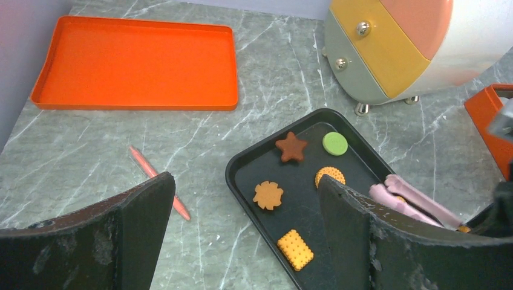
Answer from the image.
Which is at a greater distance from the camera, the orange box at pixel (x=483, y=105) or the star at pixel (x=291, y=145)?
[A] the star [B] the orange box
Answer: B
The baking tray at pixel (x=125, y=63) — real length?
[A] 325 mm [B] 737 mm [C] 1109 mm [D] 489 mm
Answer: A
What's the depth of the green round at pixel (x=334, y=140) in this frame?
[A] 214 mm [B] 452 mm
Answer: B
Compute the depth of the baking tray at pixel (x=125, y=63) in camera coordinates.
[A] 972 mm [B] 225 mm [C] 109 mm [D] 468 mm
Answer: D
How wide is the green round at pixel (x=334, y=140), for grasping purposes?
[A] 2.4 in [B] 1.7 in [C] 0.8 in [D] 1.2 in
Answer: B
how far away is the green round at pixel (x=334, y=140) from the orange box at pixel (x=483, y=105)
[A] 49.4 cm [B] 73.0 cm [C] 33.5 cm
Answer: C
